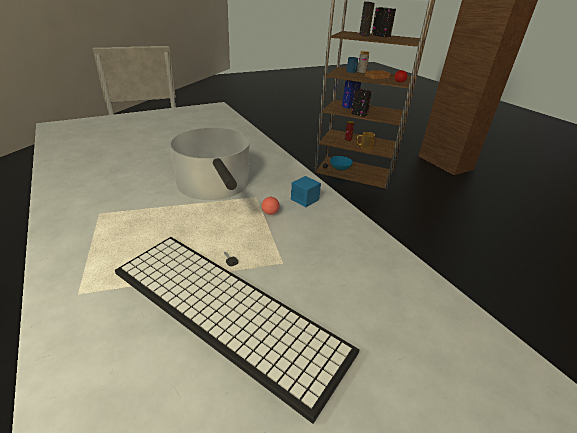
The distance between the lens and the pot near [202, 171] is 0.842 m.
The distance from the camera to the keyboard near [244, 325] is 0.564 m.
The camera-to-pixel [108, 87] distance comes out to 2.099 m.
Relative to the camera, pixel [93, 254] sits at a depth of 0.702 m.
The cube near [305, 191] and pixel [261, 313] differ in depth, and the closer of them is pixel [261, 313].
